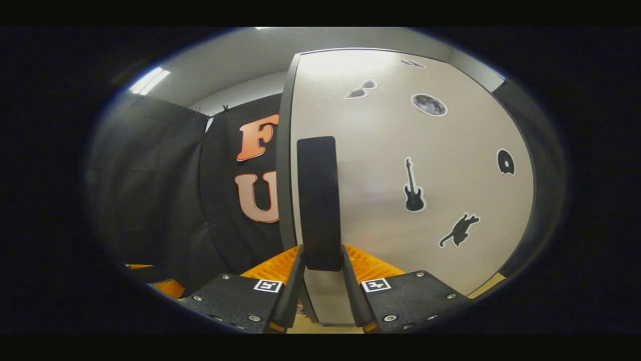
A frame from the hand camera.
Depth to point (x=212, y=155), please. Use cm.
approx. 57.5 centimetres
Depth to point (x=438, y=206), please. Use cm.
approx. 14.5 centimetres
Depth to point (x=360, y=135), please. Use cm.
approx. 17.3 centimetres
Depth to point (x=330, y=249), please. Use cm.
approx. 13.1 centimetres
Depth to point (x=368, y=259), please. Use cm.
approx. 11.5 centimetres
Depth to point (x=353, y=198), please. Use cm.
approx. 16.4 centimetres
I need to know: is point (x=191, y=151) over 25 centimetres from the camera? Reply YES or NO.
YES
Measure how far point (x=360, y=135) and point (x=353, y=198) are from each other. Use cm.
approx. 8.2 centimetres
